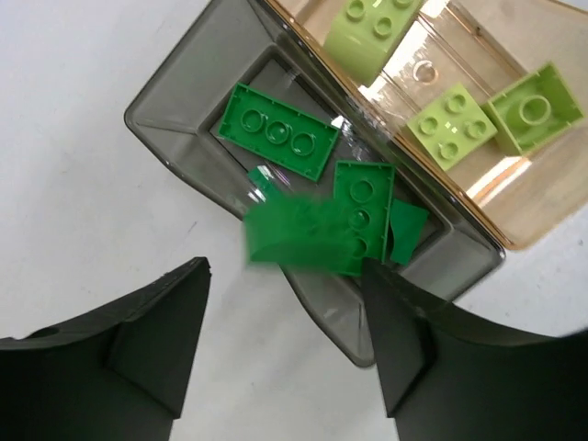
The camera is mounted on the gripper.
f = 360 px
### The dark green lego at pixel (407, 218) stays where it is. Does the green brick at pixel (262, 124) need to move up or down in the image to get there?
Options: down | up
down

### Given that the green brick at pixel (262, 124) won't move, must the dark green lego at pixel (407, 218) go left or right to reach it?
Options: right | left
left

### Is the green brick at pixel (262, 124) less wide than 70 millimeters?
Options: Yes | No
Yes

